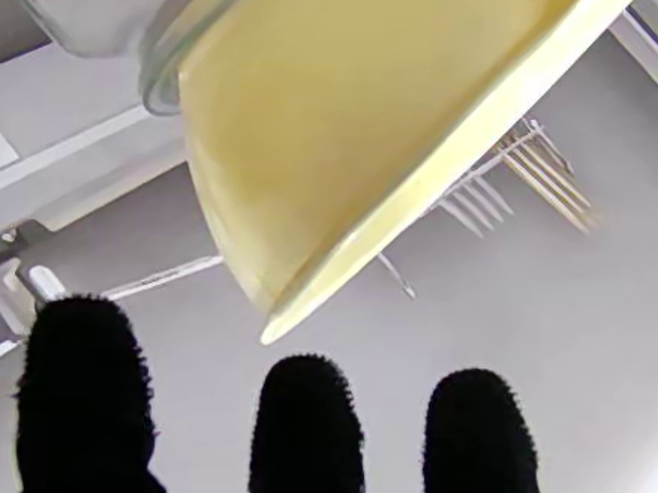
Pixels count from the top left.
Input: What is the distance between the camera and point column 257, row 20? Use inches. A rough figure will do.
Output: Approximately 6 inches.
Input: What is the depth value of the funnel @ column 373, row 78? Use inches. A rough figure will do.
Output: Approximately 6 inches.
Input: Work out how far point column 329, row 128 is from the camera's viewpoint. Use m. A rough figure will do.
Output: Approximately 0.14 meters.
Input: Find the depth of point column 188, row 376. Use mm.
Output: Approximately 447 millimeters.
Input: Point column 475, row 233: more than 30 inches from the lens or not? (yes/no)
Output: No.
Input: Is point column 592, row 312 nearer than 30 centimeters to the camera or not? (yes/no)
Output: No.
